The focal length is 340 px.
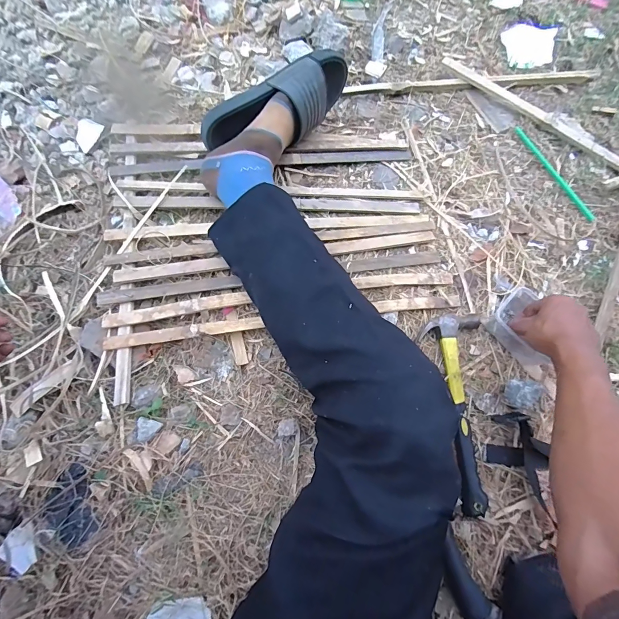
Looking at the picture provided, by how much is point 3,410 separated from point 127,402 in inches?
6.65

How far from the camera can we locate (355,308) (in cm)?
38.0

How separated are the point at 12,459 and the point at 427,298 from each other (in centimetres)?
61.5

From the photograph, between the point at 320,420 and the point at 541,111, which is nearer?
the point at 320,420

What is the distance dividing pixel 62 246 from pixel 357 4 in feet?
2.488

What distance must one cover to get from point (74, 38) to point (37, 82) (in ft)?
0.388

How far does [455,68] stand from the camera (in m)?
0.654

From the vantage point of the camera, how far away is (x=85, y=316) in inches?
19.70

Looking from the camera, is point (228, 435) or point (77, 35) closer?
point (228, 435)

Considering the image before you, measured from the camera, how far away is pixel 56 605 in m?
0.411

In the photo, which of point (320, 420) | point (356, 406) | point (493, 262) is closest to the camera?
point (356, 406)

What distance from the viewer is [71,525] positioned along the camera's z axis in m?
0.423

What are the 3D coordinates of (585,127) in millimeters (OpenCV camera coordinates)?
(514, -340, 627)

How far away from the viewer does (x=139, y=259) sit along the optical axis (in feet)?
1.687

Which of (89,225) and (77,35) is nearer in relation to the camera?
(89,225)

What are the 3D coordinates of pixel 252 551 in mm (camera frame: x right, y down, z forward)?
(-71, 305, 424)

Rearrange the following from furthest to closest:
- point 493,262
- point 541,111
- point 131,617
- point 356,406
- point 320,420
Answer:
1. point 541,111
2. point 493,262
3. point 131,617
4. point 320,420
5. point 356,406

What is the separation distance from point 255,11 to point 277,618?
0.980 metres

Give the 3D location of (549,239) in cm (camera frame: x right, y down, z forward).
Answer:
(39.7, -11.6, 55.6)

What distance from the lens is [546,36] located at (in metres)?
0.689

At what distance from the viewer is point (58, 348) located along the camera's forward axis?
18.66 inches

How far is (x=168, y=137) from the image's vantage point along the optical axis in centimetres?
60.2

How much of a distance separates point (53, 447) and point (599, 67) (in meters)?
1.148
